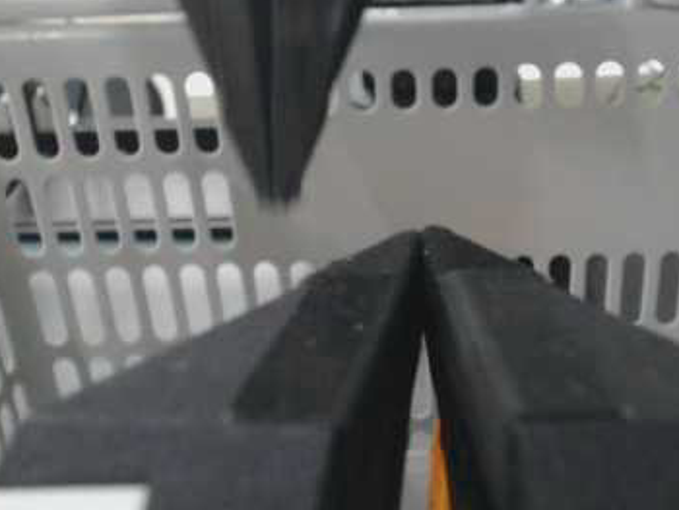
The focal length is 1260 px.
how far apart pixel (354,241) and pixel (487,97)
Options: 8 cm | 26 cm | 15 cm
8 cm
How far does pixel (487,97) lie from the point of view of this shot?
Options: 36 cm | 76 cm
36 cm
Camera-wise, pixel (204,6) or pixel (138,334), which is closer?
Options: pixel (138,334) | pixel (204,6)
pixel (204,6)
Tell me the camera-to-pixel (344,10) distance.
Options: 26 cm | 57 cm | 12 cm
26 cm
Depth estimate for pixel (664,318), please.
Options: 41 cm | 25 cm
41 cm
